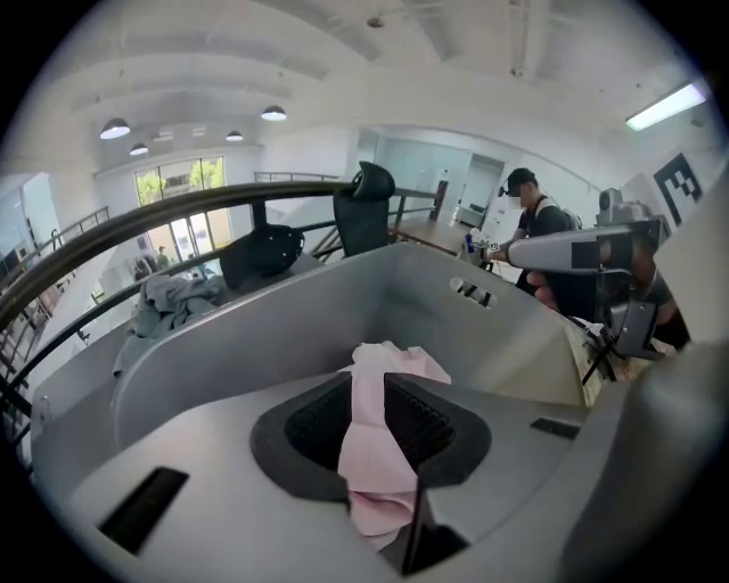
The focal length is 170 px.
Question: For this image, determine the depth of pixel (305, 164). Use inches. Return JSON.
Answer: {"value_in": 155.4}

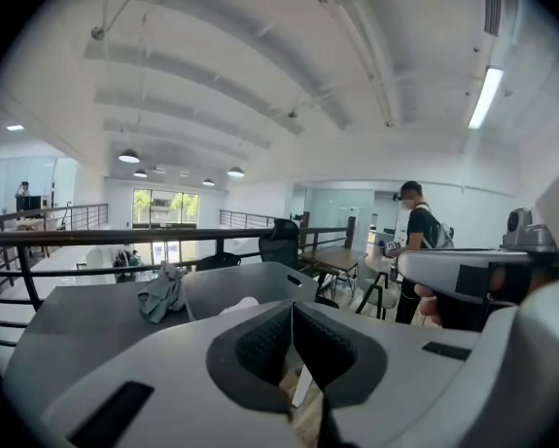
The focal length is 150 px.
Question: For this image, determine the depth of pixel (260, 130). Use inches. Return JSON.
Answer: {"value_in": 158.0}

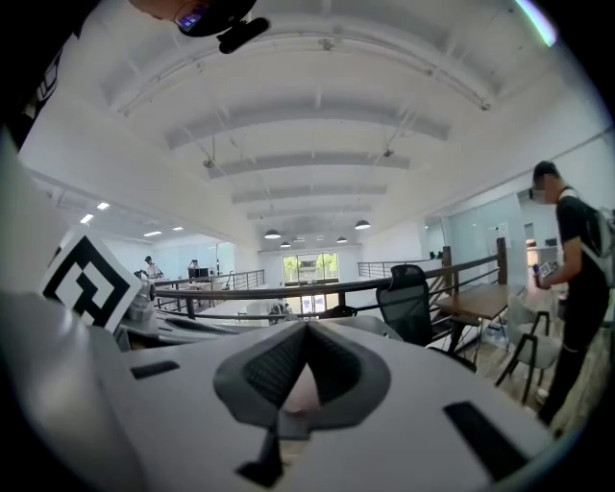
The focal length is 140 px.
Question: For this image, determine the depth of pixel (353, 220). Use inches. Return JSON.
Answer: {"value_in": 250.9}

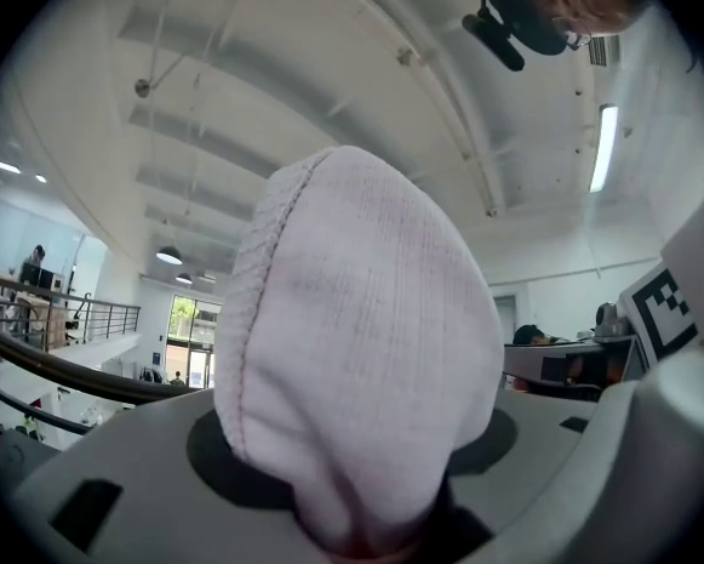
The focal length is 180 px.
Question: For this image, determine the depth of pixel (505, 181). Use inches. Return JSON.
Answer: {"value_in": 81.9}

